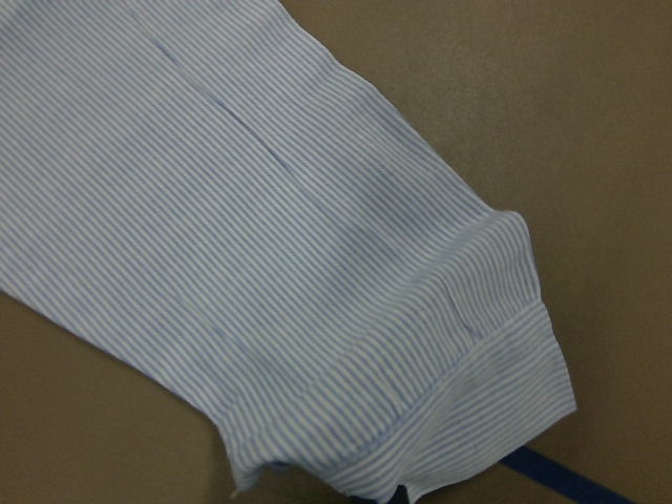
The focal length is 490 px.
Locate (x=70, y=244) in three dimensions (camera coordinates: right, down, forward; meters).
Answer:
(-0.102, -0.002, 0.186)

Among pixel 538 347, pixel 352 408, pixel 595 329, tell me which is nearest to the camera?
pixel 352 408

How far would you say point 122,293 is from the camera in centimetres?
18.3

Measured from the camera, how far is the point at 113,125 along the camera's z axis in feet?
0.645

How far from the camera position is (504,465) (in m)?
0.181

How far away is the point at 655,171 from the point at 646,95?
36 mm

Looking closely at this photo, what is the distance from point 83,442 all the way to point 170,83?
14.3 cm

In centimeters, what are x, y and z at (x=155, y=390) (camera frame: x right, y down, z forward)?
(-6.7, 5.1, 17.9)

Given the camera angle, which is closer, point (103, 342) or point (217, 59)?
point (103, 342)

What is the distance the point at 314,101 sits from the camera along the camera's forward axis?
205mm

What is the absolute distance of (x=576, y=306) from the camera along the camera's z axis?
0.195 meters

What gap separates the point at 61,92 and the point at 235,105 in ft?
0.232

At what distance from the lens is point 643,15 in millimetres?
225

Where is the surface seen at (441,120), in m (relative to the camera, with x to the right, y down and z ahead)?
(0.044, -0.056, 0.207)

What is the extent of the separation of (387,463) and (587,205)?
13.6 centimetres

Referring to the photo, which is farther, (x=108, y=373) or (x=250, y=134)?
(x=250, y=134)

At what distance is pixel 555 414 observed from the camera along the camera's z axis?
0.553ft

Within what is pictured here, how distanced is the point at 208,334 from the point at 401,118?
118mm

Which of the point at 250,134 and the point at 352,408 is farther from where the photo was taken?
the point at 250,134

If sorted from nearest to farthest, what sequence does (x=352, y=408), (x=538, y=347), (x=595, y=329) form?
1. (x=352, y=408)
2. (x=538, y=347)
3. (x=595, y=329)

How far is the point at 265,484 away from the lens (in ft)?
0.569

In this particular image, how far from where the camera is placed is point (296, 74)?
0.207 m

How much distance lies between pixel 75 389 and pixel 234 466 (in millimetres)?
68
